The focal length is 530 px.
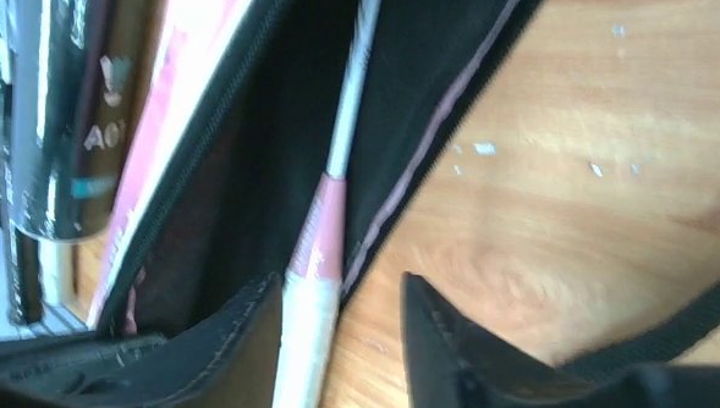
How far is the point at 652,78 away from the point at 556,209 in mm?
47

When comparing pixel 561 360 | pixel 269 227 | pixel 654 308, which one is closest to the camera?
pixel 654 308

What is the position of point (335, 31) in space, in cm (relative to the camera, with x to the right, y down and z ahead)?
(-0.9, -6.5, 20.0)

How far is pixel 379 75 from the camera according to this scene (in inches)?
7.73

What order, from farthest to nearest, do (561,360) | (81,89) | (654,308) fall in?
1. (81,89)
2. (561,360)
3. (654,308)

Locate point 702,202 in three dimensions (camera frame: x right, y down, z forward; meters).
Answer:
(0.093, 0.000, 0.145)

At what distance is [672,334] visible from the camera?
15.3cm

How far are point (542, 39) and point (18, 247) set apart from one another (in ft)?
1.446

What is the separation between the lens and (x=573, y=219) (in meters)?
0.168

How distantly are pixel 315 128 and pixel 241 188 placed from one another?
41mm

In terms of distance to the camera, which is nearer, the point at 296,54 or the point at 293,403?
the point at 296,54

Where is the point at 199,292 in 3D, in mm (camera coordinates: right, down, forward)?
(-69, 38, 222)

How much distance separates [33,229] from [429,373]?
410 millimetres

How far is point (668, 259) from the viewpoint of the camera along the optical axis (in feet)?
0.498

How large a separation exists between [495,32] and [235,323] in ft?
0.414

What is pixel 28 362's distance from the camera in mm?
188

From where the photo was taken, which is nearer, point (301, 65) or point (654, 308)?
point (654, 308)

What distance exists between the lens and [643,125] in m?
0.153

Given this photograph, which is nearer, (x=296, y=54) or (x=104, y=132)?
(x=296, y=54)

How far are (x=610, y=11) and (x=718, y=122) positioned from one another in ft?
0.141

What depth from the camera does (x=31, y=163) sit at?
0.378m

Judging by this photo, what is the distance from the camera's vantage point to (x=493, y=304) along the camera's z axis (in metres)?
0.191

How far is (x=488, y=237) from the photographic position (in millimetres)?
189
